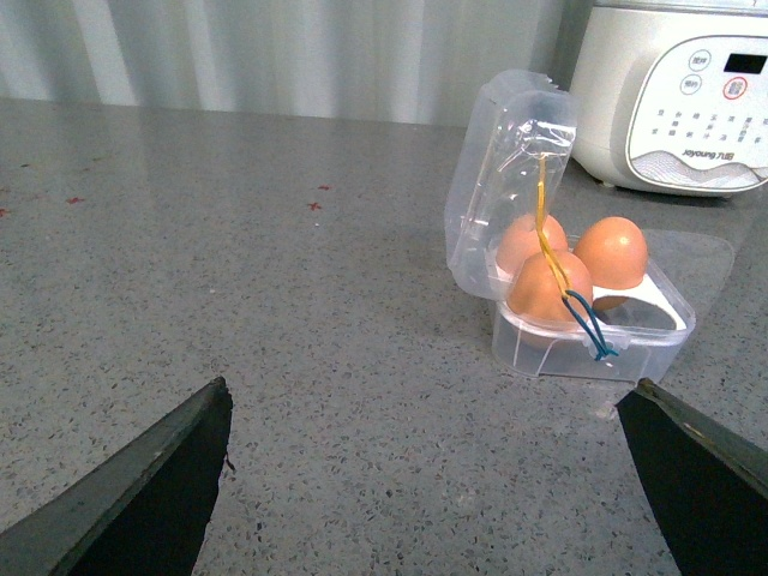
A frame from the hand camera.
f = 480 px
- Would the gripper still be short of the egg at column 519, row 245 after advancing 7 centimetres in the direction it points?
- Yes
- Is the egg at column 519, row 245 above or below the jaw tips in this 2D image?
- The egg at column 519, row 245 appears above the jaw tips in the 2D image.
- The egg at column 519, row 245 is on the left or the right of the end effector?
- Hmm, right.
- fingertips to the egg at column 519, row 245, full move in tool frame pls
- It's 6.7 centimetres to the right, 4.0 centimetres down and 16.8 centimetres forward.
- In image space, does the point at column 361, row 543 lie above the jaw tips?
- No.
